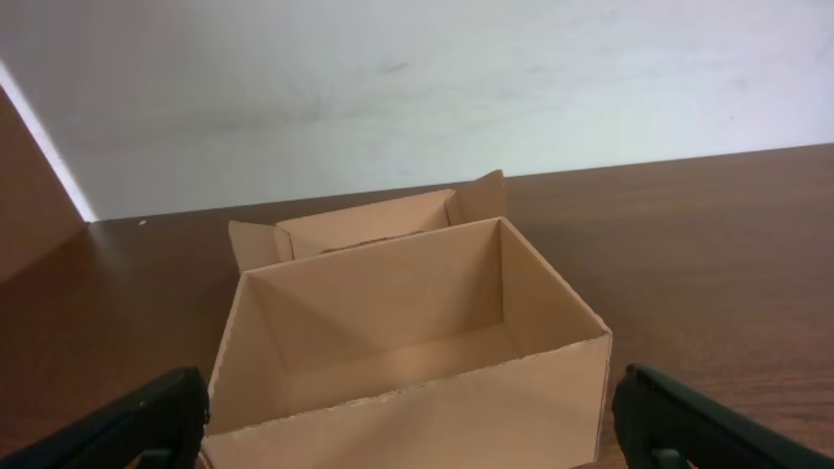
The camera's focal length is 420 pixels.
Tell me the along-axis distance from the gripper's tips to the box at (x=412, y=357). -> 189 mm
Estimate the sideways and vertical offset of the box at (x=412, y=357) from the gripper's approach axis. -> 5 mm to the left; 163 mm down
